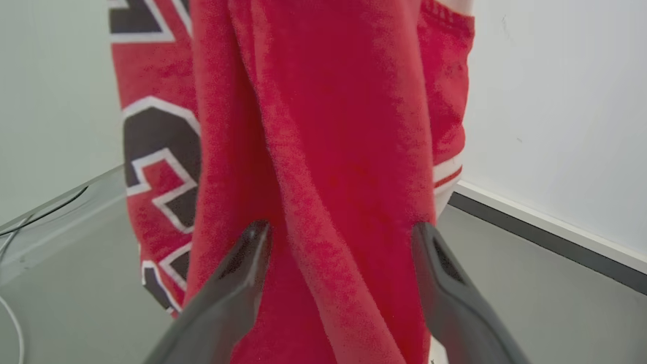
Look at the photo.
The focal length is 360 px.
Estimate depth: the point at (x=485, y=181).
About 69.2 centimeters.

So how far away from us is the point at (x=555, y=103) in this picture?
About 53.7 centimeters.

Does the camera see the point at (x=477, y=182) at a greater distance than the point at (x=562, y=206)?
Yes.

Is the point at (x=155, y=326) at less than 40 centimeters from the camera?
No.

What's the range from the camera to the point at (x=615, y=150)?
About 50.3 centimeters.

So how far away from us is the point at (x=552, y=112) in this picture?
About 54.6 centimeters.

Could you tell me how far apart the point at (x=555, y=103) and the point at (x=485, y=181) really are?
About 20.1 centimeters.

